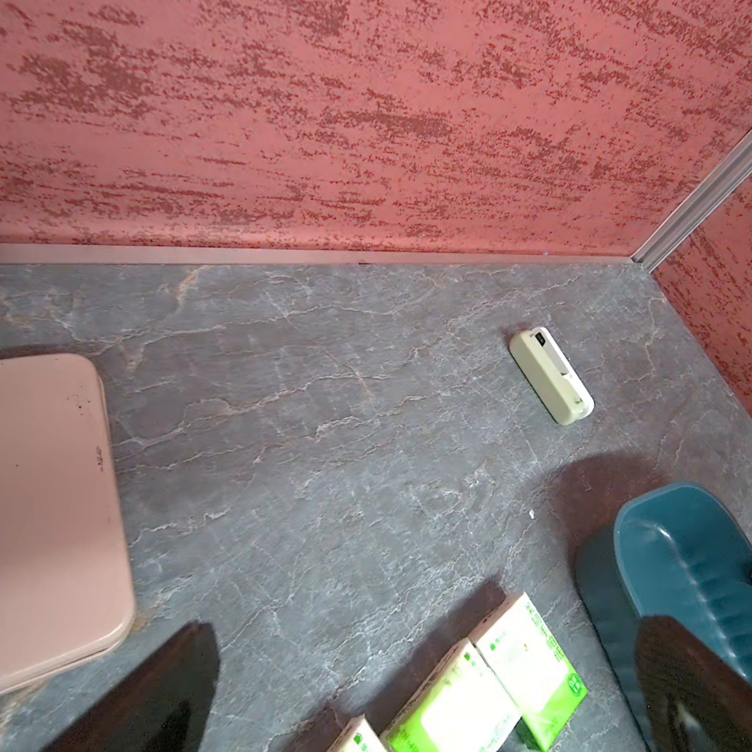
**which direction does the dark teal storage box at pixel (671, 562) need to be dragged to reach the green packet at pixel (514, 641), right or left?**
left

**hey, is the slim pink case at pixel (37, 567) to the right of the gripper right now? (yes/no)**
no

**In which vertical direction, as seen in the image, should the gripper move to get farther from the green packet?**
up

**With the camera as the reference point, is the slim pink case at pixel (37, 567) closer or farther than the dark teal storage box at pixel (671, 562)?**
closer

